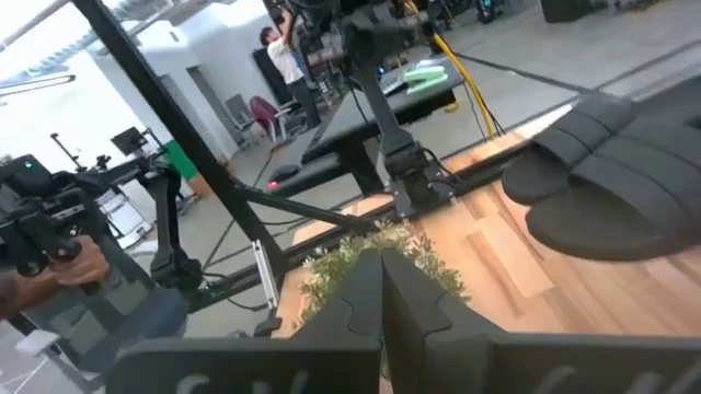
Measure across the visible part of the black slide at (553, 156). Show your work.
Real size ≈ 14.8 cm
Endpoints: (512, 198), (615, 96)
Size in the image = √((615 − 512)² + (198 − 96)²) = 145 px
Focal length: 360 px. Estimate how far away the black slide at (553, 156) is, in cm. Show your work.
Distance from the camera = focal length × real size / size in the image = 360 × 14.8 / 145 = 36.7 cm
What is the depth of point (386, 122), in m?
0.723
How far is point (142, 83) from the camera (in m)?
0.630
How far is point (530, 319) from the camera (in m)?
0.442
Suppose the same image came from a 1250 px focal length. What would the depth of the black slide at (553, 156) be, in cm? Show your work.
Distance from the camera = focal length × real size / size in the image = 1250 × 14.8 / 145 = 127.6 cm
